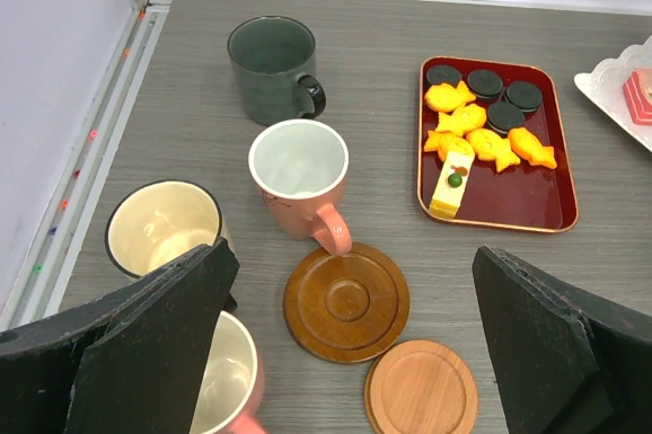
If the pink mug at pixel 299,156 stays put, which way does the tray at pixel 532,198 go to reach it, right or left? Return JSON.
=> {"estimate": "left"}
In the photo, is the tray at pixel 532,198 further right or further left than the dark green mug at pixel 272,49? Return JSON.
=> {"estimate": "right"}
